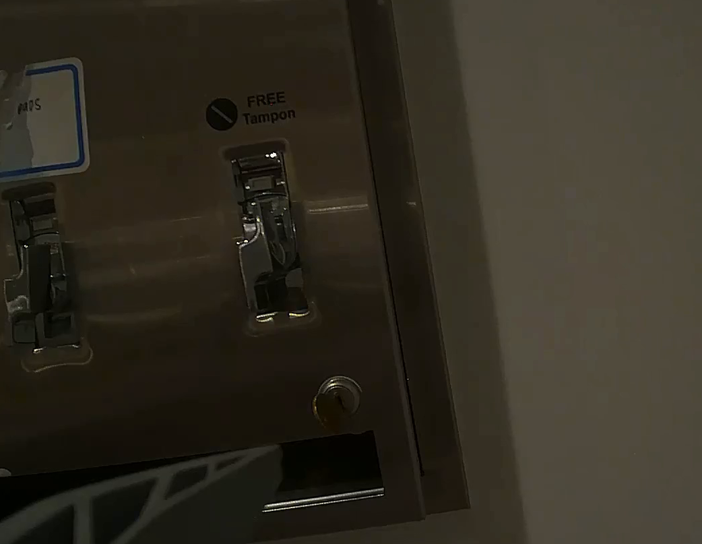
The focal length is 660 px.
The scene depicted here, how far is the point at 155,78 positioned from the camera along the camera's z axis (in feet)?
1.14

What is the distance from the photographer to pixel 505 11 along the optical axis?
0.37m

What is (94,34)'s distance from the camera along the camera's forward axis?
35.0 cm

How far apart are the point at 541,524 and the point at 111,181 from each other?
0.31 metres

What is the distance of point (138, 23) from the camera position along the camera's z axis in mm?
346

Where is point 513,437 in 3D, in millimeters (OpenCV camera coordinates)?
(94, 101, 384)

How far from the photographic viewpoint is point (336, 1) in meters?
0.33

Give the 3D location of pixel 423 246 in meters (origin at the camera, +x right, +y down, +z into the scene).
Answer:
(0.037, -0.015, 0.367)

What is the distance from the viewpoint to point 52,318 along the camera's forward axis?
36.4 cm

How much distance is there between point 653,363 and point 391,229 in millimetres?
179

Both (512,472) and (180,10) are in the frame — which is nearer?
(180,10)

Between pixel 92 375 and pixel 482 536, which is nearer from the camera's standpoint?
pixel 92 375

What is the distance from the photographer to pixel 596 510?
0.38 metres

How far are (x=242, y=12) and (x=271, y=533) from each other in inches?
10.60

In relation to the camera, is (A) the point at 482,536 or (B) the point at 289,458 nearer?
(B) the point at 289,458

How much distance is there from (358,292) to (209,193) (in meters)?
0.09

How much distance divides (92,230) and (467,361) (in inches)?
8.49

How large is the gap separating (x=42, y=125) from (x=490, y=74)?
9.56 inches

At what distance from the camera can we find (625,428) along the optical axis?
37.3 cm

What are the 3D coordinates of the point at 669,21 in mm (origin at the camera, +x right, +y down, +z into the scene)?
(183, -151, 354)

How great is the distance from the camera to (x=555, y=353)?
377 millimetres
